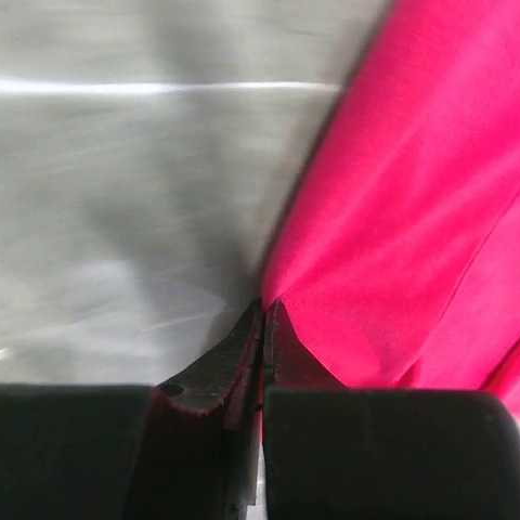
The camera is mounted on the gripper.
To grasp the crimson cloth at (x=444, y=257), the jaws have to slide right.
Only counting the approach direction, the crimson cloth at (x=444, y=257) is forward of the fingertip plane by 1.0 in.
